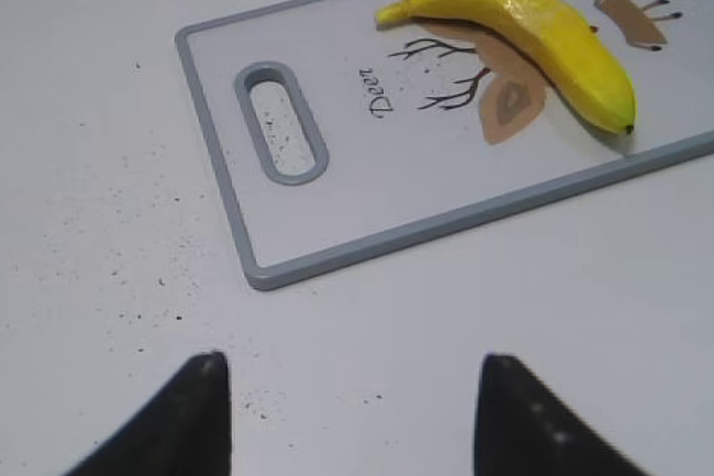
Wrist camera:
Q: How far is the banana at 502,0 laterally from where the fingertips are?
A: 3.9in right
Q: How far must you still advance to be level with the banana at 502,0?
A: 15.4in
